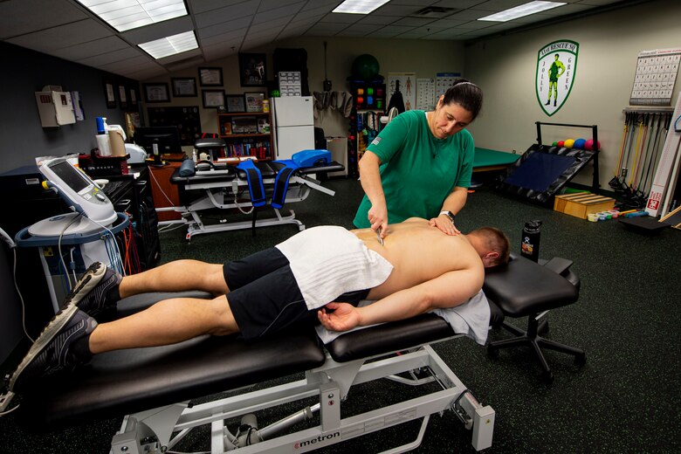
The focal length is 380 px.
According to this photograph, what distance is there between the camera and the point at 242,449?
3.79ft

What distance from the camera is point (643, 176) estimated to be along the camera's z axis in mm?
4434

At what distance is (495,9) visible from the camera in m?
4.56

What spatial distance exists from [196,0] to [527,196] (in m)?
4.16

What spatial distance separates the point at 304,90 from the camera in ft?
19.2

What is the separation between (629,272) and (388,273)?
2.49m

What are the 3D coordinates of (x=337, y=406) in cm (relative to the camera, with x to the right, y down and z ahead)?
(-1, 57, 121)

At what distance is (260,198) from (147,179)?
101cm

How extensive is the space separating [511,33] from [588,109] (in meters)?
1.89

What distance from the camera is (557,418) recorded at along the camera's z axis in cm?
157

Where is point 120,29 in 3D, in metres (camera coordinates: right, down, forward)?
(-1.39, -1.24, 2.41)

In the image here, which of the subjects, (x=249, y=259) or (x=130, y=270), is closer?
(x=249, y=259)

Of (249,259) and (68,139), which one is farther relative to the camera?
(68,139)

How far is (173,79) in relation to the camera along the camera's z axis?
5598 mm

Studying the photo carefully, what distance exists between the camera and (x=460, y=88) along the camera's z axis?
136 centimetres

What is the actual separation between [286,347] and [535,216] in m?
3.94

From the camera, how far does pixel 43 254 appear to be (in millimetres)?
1660

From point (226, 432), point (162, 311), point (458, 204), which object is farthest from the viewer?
point (458, 204)

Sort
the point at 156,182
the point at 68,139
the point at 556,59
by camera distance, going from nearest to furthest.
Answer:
the point at 68,139, the point at 156,182, the point at 556,59

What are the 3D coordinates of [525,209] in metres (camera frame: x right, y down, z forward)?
(2.19, -0.21, 4.55)

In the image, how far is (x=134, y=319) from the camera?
1096 mm

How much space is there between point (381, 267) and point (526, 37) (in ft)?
19.7

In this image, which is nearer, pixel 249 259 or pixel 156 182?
pixel 249 259
